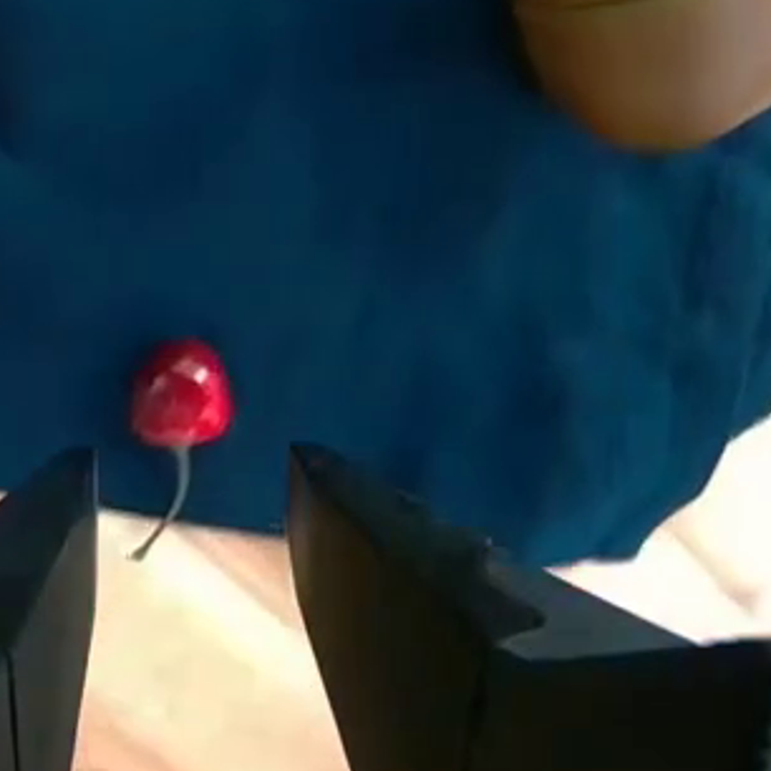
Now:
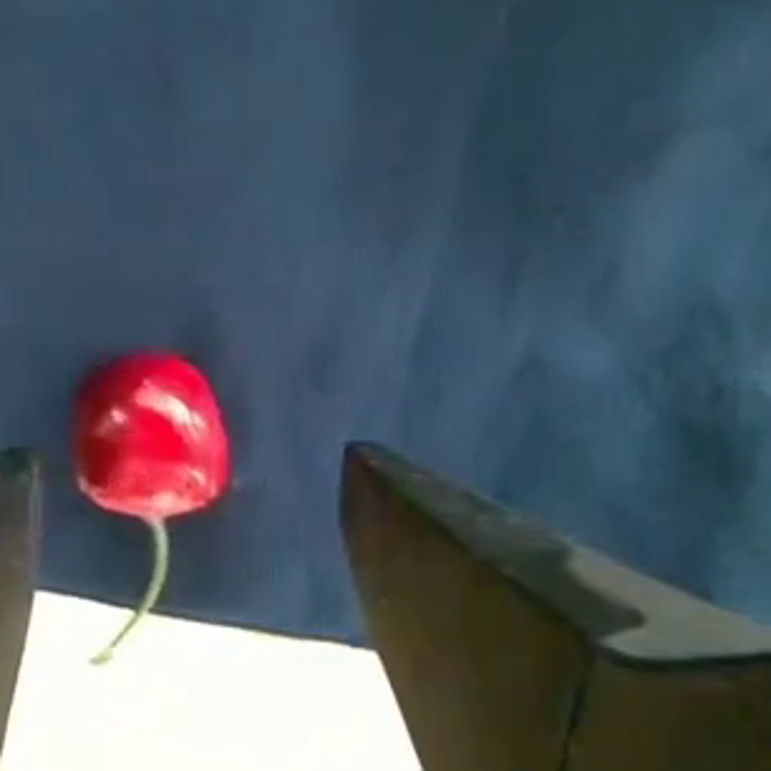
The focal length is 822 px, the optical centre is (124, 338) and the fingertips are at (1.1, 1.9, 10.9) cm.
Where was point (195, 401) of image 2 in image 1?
[210, 369]
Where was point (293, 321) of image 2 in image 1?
[271, 320]
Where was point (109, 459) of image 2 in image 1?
[153, 408]
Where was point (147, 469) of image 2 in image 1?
[178, 414]
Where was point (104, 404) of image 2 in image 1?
[150, 373]
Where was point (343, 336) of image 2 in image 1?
[303, 331]
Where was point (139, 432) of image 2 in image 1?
[173, 389]
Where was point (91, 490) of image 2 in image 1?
[140, 428]
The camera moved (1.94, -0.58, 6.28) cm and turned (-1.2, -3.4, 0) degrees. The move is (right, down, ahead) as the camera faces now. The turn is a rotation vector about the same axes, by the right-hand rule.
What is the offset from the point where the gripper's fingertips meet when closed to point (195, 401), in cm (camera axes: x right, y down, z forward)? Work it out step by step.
Same point in image 1: (210, 369)
Lens distortion: small
With the camera's turn undone = (210, 369) rotated by (1.2, 3.4, 0) degrees = (260, 352)
Disparity in x = 260 - 195 = 65 px
Pixels from centre = 260 - 124 = 136 px
Depth = (focal length * move right - pixels from centre * move ahead) / disparity = (822 * 1.94 - 136 * 6.28) / 65 = (1594.68 - 854.08) / 65 = 740.6 / 65 = 11.4 cm
Right of the camera = (x - centre x) * depth / focal length = (195 - 124) * 11.4 / 822 = 1.0 cm
Down from the camera = (y - centre y) * depth / focal length = (401 - 338) * 11.4 / 822 = 0.9 cm
Offset = (right, down, depth) - fingertips = (1.0, 0.9, 11.4) - (1.1, 1.9, 10.9) = (-0.1, -1.0, 0.5) cm
Between the fingers? maybe
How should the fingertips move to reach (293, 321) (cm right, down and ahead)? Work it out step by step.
Same point in image 1: (271, 320)
Lens distortion: small
With the camera's turn undone = (271, 320) rotated by (1.2, 3.4, 0) degrees = (322, 302)
Disparity in x = 322 - 293 = 29 px
Pixels from centre = 322 - 124 = 198 px
Depth = (focal length * move right - pixels from centre * move ahead) / disparity = (822 * 1.94 - 198 * 6.28) / 29 = (1594.68 - 1243.44) / 29 = 351.24 / 29 = 12.1 cm
Right of the camera = (x - centre x) * depth / focal length = (293 - 124) * 12.1 / 822 = 2.5 cm
Down from the camera = (y - centre y) * depth / focal length = (321 - 338) * 12.1 / 822 = -0.3 cm
Offset = (right, down, depth) - fingertips = (2.5, -0.3, 12.1) - (1.1, 1.9, 10.9) = (1.4, -2.2, 1.2) cm
Between the fingers? no
